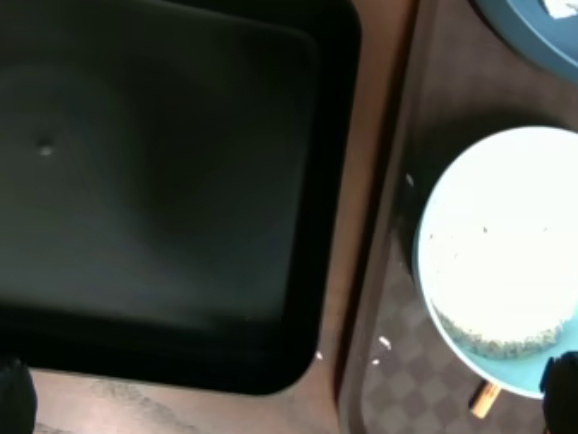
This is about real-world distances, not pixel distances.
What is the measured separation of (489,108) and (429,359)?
0.14m

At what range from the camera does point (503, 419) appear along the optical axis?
29.9 cm

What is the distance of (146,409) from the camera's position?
27.0 cm

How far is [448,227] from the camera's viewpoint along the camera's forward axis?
28.6cm

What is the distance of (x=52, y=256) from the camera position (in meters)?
0.26

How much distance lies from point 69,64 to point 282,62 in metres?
0.11

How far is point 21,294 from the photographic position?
0.26 m

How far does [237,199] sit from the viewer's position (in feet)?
0.92

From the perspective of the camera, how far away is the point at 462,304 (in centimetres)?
28.4

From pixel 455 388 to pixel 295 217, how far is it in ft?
0.40

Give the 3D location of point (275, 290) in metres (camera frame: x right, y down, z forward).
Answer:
(-0.007, 0.037, 0.282)

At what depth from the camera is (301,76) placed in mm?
290

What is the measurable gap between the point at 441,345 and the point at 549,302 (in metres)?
0.06

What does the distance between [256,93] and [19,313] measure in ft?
0.51

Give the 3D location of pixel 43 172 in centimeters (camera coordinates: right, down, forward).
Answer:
(-11.8, -2.1, 26.5)

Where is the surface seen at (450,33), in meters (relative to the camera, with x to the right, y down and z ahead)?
(0.090, -0.103, 0.306)

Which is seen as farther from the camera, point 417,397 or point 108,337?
point 417,397

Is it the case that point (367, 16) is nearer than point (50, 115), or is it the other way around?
point (50, 115)

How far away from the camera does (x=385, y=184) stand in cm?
29.1

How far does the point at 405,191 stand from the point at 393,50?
78 mm

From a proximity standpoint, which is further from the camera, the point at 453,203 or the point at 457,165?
the point at 453,203
